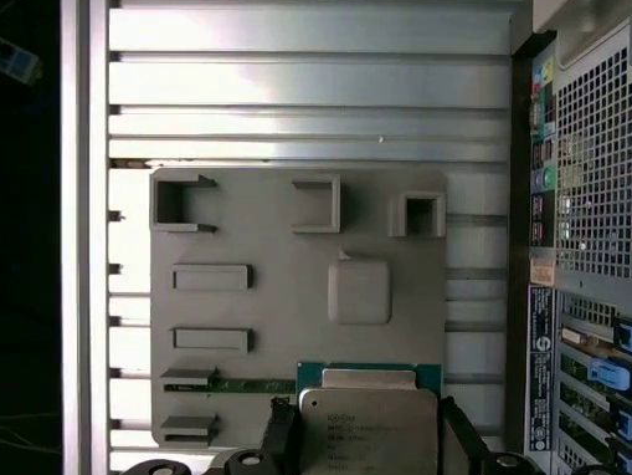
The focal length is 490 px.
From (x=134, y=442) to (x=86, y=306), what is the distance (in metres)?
0.111

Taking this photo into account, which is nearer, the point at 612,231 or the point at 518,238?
the point at 612,231

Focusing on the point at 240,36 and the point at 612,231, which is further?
the point at 240,36

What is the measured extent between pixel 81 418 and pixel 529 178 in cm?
37.9

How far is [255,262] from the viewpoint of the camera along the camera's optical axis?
0.365m

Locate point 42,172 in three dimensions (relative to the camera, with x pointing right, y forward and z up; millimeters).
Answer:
(-661, 1214, 157)

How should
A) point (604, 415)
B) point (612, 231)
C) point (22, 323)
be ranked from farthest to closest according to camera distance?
1. point (22, 323)
2. point (604, 415)
3. point (612, 231)

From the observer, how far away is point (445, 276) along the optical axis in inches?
14.12

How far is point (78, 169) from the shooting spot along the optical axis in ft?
1.240

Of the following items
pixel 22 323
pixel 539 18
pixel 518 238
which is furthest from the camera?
pixel 22 323

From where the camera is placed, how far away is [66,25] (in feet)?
1.238

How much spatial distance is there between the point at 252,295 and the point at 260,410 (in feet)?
0.284

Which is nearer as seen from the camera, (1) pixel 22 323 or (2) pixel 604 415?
(2) pixel 604 415

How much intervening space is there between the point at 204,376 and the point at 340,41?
10.30 inches

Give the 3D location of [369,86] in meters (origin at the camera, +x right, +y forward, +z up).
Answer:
(0.040, 0.366, 0.111)

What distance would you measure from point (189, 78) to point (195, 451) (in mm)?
281

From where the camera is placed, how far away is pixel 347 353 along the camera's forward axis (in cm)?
36.2

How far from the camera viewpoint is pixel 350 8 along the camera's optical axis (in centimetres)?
36.7

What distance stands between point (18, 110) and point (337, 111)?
113.9 cm

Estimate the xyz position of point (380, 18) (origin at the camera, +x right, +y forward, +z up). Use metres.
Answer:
(0.048, 0.365, 0.162)

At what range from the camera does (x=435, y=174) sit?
1.182 ft

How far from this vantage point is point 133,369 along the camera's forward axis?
37.8cm

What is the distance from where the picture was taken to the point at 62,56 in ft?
1.241
